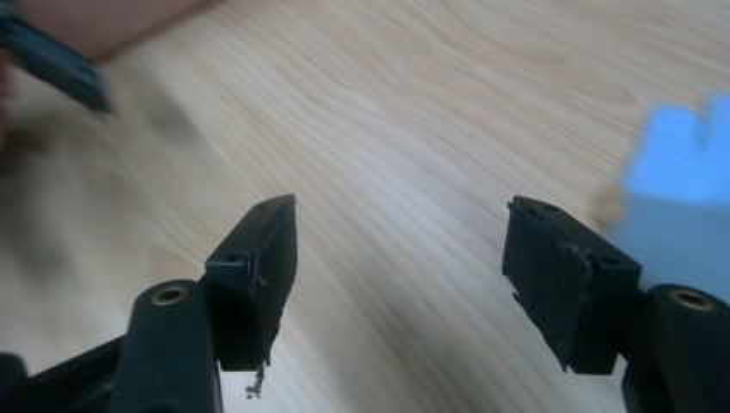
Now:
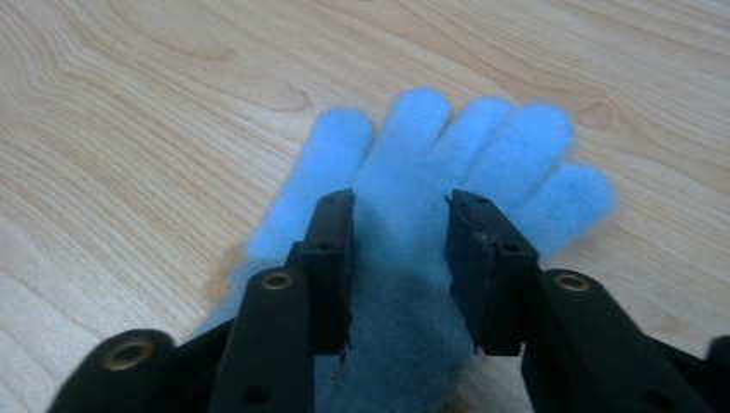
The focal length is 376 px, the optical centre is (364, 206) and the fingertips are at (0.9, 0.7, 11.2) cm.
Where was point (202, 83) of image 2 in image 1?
[545, 78]
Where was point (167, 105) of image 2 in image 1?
[524, 91]
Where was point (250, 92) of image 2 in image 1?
[584, 86]
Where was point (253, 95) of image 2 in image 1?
[587, 89]
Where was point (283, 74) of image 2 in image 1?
[607, 76]
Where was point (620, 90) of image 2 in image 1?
out of view
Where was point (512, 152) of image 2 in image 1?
out of view
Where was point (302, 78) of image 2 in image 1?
[624, 80]
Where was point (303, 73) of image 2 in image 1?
[624, 76]
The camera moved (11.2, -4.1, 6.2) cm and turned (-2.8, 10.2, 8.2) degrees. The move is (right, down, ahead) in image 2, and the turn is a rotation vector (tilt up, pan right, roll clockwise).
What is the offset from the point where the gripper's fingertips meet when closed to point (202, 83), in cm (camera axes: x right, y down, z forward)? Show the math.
Match in image 1: (545, 78)
Lens distortion: small
Corrected for the turn = (545, 78) rotated by (2.8, -10.2, -8.2) degrees = (451, 47)
Disparity in x = 451 - 202 = 249 px
Pixels from centre = 451 - 364 = 87 px
Depth = (focal length * move right - pixels from centre * move ahead) / disparity = (376 * 11.2 - 87 * 6.2) / 249 = (4211.2 - 539.4) / 249 = 3671.8 / 249 = 14.7 cm
Right of the camera = (x - centre x) * depth / focal length = (202 - 364) * 14.7 / 376 = -6.3 cm
Down from the camera = (y - centre y) * depth / focal length = (83 - 206) * 14.7 / 376 = -4.8 cm
From the fingertips = (right, down, depth) - fingertips = (-6.3, -4.8, 14.7) - (0.9, 0.7, 11.2) = (-7.2, -5.5, 3.5) cm
Is that point where the fingertips would close? no
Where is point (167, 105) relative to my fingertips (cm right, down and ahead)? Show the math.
Match in image 1: (524, 91)
Lens distortion: small
Corrected for the turn = (524, 91) rotated by (2.8, -10.2, -8.2) degrees = (434, 61)
Disparity in x = 434 - 167 = 267 px
Pixels from centre = 434 - 364 = 70 px
Depth = (focal length * move right - pixels from centre * move ahead) / disparity = (376 * 11.2 - 70 * 6.2) / 267 = (4211.2 - 434) / 267 = 3777.2 / 267 = 14.1 cm
Right of the camera = (x - centre x) * depth / focal length = (167 - 364) * 14.1 / 376 = -7.4 cm
Down from the camera = (y - centre y) * depth / focal length = (105 - 206) * 14.1 / 376 = -3.8 cm
From the fingertips = (right, down, depth) - fingertips = (-7.4, -3.8, 14.1) - (0.9, 0.7, 11.2) = (-8.3, -4.5, 2.9) cm
Is that point where the fingertips would close? no
